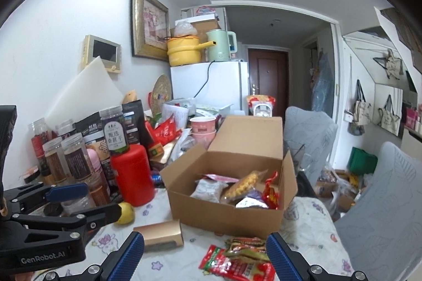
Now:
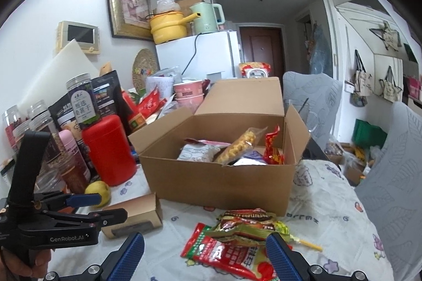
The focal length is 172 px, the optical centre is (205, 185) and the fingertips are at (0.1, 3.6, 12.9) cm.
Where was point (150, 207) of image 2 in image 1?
[176, 231]
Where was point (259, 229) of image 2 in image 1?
[256, 252]
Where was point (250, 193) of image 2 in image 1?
[250, 226]
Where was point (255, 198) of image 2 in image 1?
[253, 229]
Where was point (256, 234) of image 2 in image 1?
[254, 255]
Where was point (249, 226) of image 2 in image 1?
[249, 250]
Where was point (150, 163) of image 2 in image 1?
[175, 197]
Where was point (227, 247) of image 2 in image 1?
[232, 263]
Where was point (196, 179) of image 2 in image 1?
[212, 213]
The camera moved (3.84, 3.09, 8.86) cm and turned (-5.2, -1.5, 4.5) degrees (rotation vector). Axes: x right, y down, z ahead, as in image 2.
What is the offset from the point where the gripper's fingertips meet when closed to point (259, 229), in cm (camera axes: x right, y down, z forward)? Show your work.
Match in image 1: (256, 252)
Lens distortion: small
Without the rotation = (256, 252) rotated by (5.2, 1.5, -4.5) degrees = (264, 231)
Shift in x = 264 - 259 = 5 px, too small to triangulate
Depth ≈ 16.0 cm
Right of the camera ≈ 5.4 cm
Down from the camera ≈ 4.4 cm
Offset = (right, down, depth) - fingertips = (5.4, 4.4, 16.0) - (0.1, 3.6, 12.9) = (5.3, 0.8, 3.1) cm
Is that point where the fingertips would close? no
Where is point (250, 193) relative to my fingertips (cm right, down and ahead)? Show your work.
Match in image 1: (250, 226)
Lens distortion: too large to triangulate
Depth ≈ 22.2 cm
Right of the camera ≈ 6.0 cm
Down from the camera ≈ 1.1 cm
Offset = (right, down, depth) - fingertips = (6.0, 1.1, 22.2) - (0.1, 3.6, 12.9) = (5.9, -2.5, 9.3) cm
Is that point where the fingertips would close? no
